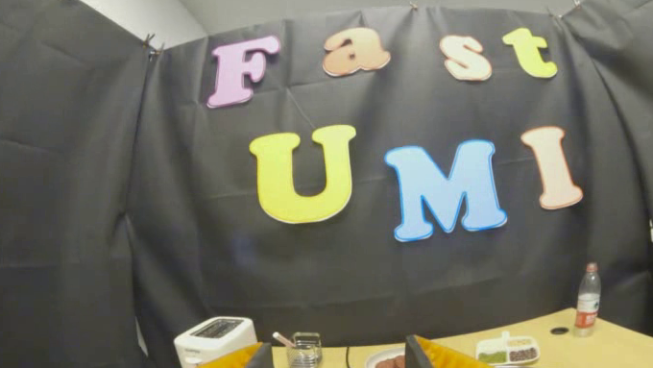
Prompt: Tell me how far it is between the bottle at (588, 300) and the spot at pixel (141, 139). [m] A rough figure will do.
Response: 1.68 m.

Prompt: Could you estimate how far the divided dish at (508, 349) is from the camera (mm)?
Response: 591 mm.

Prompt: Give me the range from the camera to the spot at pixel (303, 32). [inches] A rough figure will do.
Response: 46 in.

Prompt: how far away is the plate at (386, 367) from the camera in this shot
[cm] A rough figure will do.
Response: 66 cm.

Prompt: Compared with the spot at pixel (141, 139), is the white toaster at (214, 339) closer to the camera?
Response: Yes.

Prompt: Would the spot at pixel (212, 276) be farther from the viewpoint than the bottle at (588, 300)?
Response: Yes.

